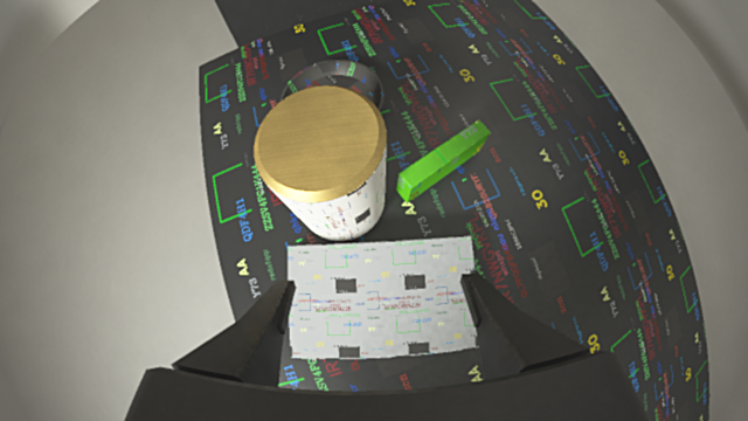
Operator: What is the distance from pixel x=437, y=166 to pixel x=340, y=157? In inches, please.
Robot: 4.0 in.
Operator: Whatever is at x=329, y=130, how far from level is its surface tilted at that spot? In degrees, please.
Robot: 0 deg.
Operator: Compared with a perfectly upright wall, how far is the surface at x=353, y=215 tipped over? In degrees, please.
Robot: 0 deg.
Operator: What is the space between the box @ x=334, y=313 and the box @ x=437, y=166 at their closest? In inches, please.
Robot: 1.4 in.
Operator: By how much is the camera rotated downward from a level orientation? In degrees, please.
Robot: 73 deg.
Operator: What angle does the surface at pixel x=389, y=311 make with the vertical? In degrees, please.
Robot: 90 deg.
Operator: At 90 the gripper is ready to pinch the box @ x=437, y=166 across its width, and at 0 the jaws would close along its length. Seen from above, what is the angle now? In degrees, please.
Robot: 34 deg.
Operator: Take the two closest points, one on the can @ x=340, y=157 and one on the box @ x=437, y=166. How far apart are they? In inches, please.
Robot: 0.4 in.
